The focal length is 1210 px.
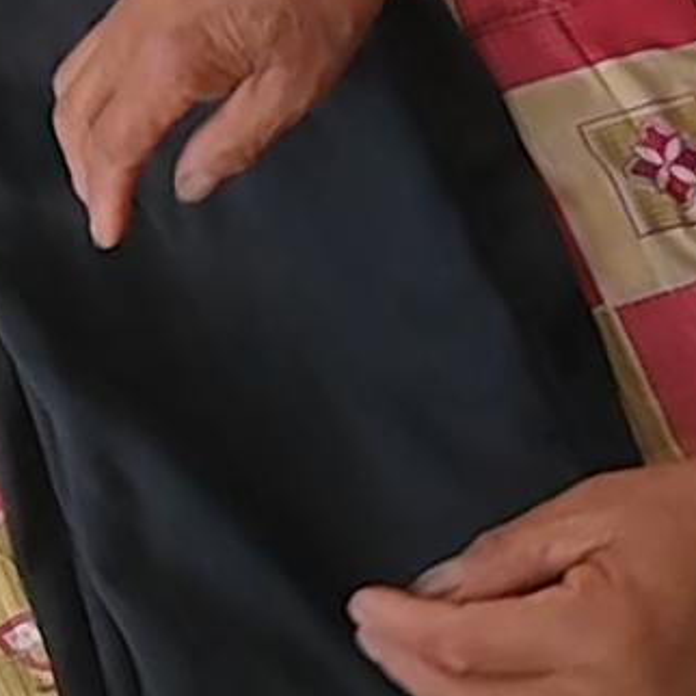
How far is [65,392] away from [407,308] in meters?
0.139

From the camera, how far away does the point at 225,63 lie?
0.372 m

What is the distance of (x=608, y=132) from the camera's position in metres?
0.542

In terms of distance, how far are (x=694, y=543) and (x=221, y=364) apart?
190mm

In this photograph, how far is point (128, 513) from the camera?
1.522ft

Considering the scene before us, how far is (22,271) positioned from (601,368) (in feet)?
0.790

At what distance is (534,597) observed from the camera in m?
0.374

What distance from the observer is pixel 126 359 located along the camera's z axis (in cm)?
47.3

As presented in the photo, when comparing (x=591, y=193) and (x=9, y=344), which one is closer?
(x=9, y=344)

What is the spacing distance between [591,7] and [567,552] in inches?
10.46

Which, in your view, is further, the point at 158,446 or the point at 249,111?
the point at 158,446

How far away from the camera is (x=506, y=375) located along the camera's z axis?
19.11 inches

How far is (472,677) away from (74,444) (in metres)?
0.175

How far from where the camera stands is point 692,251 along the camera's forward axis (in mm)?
542

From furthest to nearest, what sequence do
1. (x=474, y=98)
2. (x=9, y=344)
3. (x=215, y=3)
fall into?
(x=474, y=98)
(x=9, y=344)
(x=215, y=3)

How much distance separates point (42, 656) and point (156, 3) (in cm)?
27.2

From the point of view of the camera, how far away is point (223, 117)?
0.398 metres

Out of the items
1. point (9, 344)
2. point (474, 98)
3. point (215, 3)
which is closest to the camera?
point (215, 3)

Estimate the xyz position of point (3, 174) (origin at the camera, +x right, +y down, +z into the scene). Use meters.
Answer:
(-0.139, -0.070, 0.469)

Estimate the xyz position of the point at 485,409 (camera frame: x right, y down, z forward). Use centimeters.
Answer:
(5.2, 2.3, 48.4)

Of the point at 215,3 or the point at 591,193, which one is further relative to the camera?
the point at 591,193

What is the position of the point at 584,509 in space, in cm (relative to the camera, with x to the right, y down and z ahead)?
(7.2, 4.9, 39.3)

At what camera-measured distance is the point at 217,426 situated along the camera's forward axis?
476 mm
